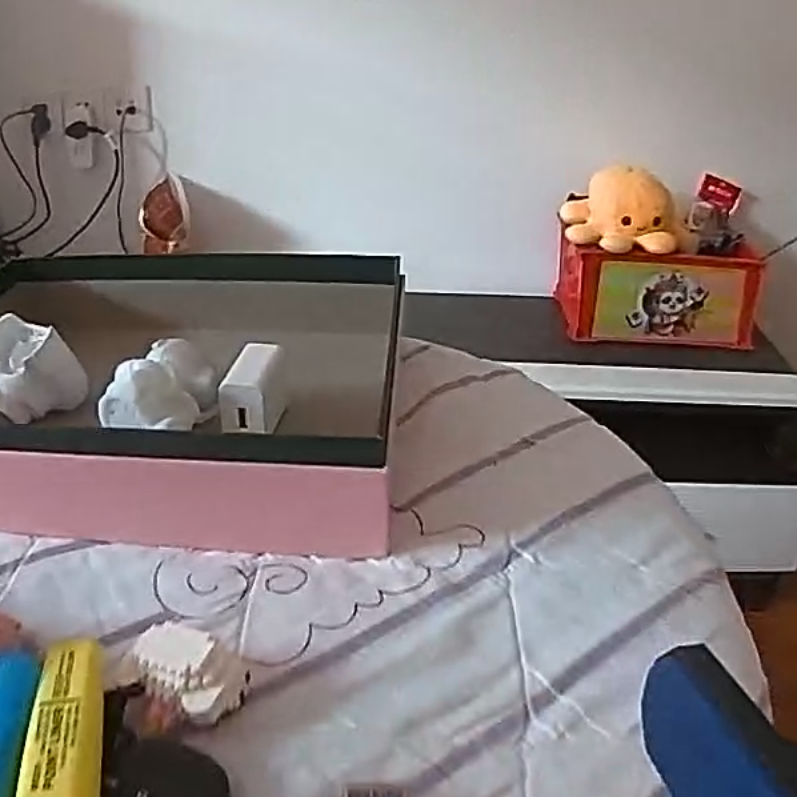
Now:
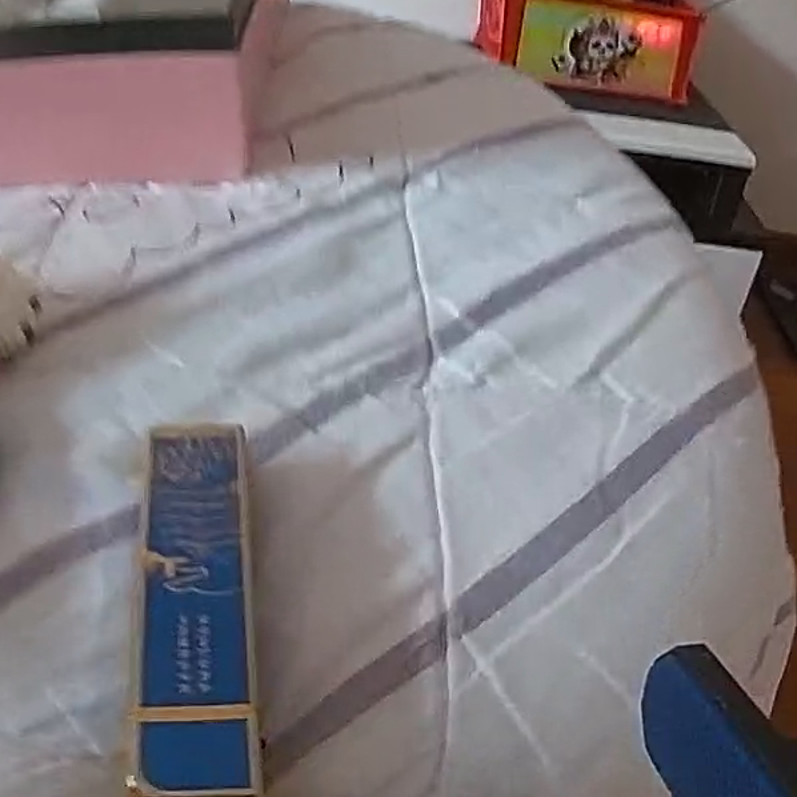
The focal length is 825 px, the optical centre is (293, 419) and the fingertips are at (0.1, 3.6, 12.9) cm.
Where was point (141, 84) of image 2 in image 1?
[308, 486]
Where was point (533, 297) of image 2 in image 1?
[601, 665]
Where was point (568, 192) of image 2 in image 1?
[633, 560]
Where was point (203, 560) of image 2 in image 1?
out of view
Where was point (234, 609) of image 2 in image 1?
out of view
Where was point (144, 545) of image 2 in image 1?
out of view
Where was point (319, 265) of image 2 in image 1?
[447, 644]
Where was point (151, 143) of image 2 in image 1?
[315, 529]
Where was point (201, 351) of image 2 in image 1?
[368, 717]
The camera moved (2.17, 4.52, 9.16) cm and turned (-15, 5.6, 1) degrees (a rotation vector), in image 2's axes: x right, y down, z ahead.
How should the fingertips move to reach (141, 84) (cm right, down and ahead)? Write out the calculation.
In image 1: (308, 486)
Lens distortion: too large to triangulate
Depth ~ 24.2 cm
Right of the camera ~ -4.8 cm
Down from the camera ~ -10.6 cm
From the fingertips = (right, down, depth) - fingertips = (-4.8, -10.6, 24.2) - (0.1, 3.6, 12.9) = (-4.9, -14.2, 11.3) cm
If I closed now, would that point be between the fingertips? no
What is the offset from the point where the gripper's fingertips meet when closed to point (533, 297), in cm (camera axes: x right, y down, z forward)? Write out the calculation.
In image 1: (601, 665)
Lens distortion: too large to triangulate
Depth ~ 21.4 cm
Right of the camera ~ 6.5 cm
Down from the camera ~ -3.3 cm
From the fingertips = (right, down, depth) - fingertips = (6.5, -3.3, 21.4) - (0.1, 3.6, 12.9) = (6.4, -6.9, 8.5) cm
If I closed now, would that point be between the fingertips? no
